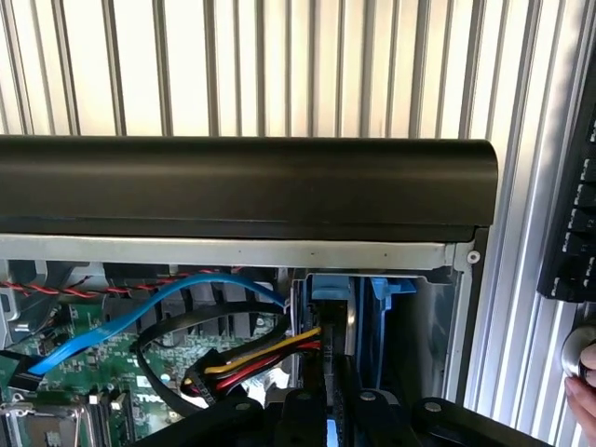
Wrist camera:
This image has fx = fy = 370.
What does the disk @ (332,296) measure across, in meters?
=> 0.010
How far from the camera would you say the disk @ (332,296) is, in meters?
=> 0.156
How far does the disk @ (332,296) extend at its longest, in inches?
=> 0.6
